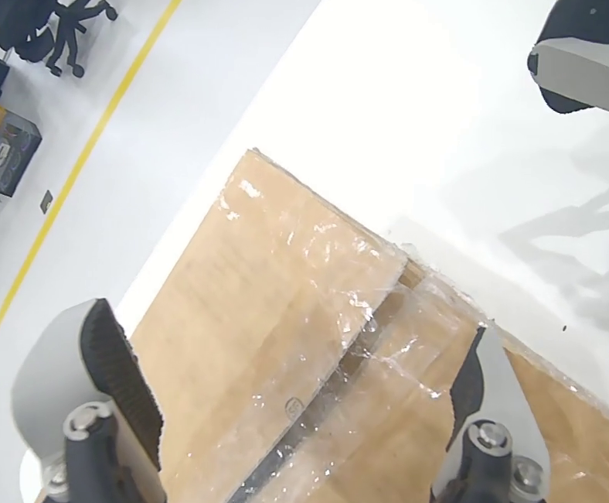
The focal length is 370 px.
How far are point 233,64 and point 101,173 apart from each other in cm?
85.7

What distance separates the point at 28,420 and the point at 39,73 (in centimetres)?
348.6

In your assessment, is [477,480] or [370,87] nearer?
[477,480]

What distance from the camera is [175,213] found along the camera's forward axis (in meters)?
1.500

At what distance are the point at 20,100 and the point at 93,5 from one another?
37.23 inches

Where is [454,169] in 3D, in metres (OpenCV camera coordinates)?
(0.124, -0.067, 0.322)

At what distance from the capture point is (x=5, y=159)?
7.659 ft

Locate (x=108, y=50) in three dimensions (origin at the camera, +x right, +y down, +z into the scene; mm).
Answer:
(-1113, -1136, 2223)

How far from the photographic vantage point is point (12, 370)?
73.19 inches

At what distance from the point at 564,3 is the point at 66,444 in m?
0.241

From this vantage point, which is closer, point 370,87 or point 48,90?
point 370,87

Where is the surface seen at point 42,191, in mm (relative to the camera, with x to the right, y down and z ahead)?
(-1551, -362, 2192)

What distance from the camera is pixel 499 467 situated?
7.2cm

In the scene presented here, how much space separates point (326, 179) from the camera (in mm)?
385

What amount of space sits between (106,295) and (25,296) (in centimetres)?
79.7

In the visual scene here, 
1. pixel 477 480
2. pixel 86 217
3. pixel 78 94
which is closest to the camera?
pixel 477 480

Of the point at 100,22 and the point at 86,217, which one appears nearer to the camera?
the point at 86,217

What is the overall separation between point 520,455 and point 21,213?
2.862 m

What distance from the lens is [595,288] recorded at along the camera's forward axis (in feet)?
0.801

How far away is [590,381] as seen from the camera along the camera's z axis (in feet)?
0.749

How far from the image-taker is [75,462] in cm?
6.8

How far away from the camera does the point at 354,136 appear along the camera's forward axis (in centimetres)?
38.5

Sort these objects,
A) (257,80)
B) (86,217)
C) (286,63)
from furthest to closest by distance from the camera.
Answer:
1. (86,217)
2. (257,80)
3. (286,63)
